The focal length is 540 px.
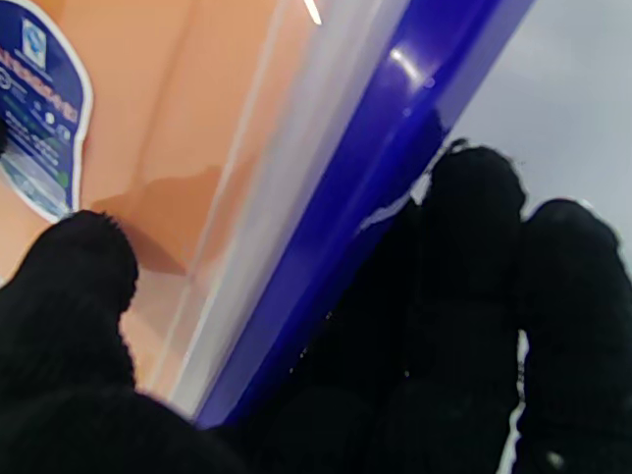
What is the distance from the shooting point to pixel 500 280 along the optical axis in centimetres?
10.8

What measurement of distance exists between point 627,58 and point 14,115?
0.457ft

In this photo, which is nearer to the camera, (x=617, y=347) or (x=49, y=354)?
(x=49, y=354)

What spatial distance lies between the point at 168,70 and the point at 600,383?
93mm

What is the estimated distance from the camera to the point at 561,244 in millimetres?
105

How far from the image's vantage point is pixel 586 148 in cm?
13.2

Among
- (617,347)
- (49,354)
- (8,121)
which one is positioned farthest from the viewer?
(8,121)

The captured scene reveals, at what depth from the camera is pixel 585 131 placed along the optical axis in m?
0.13

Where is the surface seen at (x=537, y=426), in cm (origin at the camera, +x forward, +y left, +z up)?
(9.9, -3.9, -3.4)

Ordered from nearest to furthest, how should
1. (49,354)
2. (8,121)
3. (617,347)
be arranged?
(49,354) < (617,347) < (8,121)

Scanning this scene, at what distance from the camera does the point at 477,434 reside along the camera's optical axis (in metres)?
0.09

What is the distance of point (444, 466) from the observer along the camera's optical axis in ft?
0.30

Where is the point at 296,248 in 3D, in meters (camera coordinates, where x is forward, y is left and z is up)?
(0.095, 0.004, -0.002)

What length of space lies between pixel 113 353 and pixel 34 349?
1.2 centimetres

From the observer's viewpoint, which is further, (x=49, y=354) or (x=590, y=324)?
(x=590, y=324)

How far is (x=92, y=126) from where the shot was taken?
0.11 meters

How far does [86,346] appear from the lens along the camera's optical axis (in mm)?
82

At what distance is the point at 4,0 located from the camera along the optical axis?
106 mm

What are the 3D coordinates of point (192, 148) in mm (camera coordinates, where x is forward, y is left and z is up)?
(98, 23, 16)

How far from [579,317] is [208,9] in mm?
84

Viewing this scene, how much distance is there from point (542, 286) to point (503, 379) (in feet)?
0.06

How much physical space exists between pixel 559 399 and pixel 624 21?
81 mm
